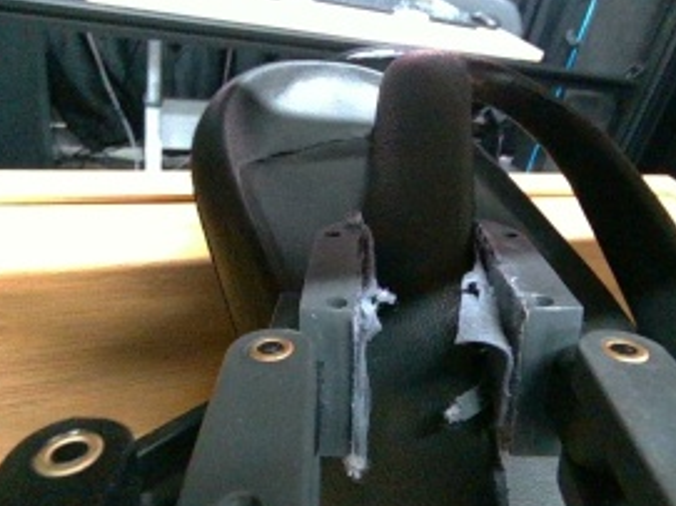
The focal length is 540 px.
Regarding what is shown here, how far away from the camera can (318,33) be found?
3.110ft

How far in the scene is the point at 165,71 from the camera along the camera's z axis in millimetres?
1690

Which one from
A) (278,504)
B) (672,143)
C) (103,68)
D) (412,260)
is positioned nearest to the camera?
(278,504)

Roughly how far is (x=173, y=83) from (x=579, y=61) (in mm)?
1181

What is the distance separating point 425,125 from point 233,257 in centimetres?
6.0

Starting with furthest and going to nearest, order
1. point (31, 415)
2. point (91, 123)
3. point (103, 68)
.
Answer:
point (91, 123) > point (103, 68) > point (31, 415)

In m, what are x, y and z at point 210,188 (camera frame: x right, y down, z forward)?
(-0.038, -0.020, 0.164)

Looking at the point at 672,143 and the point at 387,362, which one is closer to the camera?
the point at 387,362

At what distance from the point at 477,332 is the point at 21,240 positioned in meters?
0.174

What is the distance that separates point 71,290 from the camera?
7.13 inches

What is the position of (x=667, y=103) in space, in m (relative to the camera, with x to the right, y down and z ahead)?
(0.782, -0.355, 1.223)

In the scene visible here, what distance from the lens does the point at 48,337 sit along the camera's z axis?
0.163 m

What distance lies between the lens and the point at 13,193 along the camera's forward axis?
217 mm

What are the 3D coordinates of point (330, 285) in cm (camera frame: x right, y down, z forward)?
(-0.1, 0.5, 8.6)

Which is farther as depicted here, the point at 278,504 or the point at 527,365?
the point at 527,365

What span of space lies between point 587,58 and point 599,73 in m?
0.119

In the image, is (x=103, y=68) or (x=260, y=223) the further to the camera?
(x=103, y=68)

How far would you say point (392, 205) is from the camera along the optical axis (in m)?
0.120

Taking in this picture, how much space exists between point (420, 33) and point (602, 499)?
1233mm

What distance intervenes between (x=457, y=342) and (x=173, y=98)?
5.644ft

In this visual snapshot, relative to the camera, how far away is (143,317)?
0.579 feet

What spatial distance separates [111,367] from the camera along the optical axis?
0.158 metres

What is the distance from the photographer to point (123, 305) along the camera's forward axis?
18.0 cm
